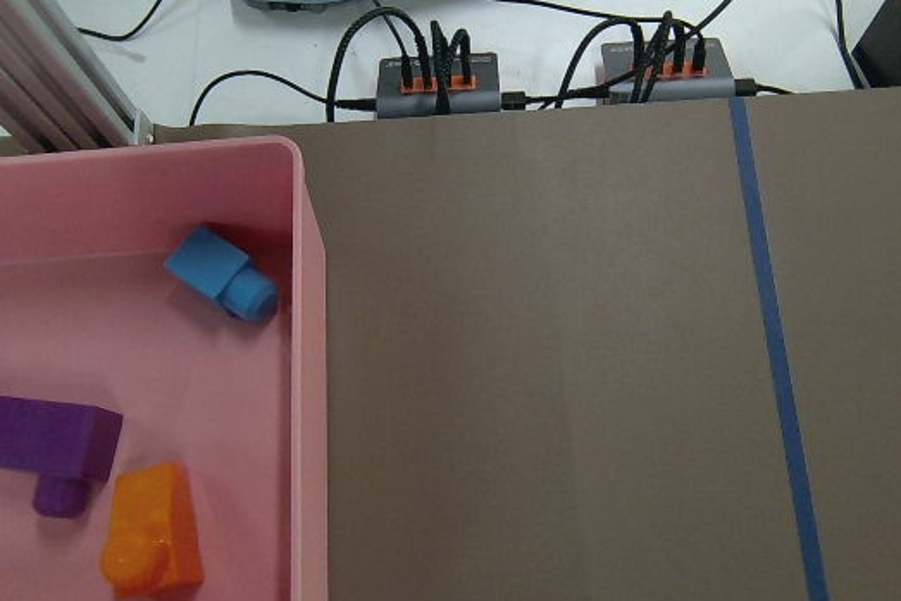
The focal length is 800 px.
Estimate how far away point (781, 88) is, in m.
0.630
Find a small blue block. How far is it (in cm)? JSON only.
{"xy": [205, 262], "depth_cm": 44.2}
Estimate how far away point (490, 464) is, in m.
0.435
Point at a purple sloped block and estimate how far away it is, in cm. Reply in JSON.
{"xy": [57, 439], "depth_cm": 41.0}
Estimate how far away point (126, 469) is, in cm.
43.8
